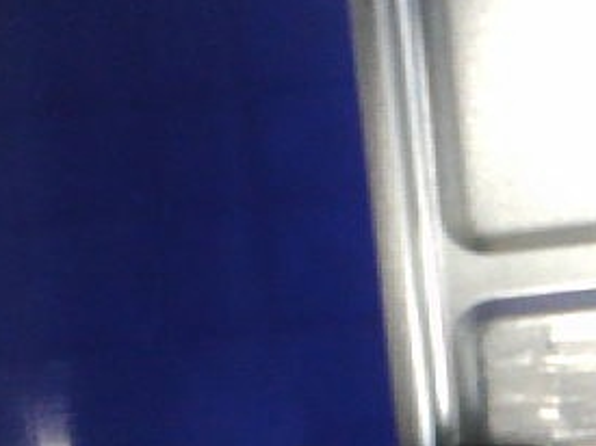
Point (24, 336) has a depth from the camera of 27 centimeters.
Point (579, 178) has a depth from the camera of 12 centimeters.
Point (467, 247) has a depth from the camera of 12 centimeters.
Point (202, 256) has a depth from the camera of 27 centimeters.
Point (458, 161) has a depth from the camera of 12 centimeters.
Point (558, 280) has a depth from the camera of 12 centimeters.
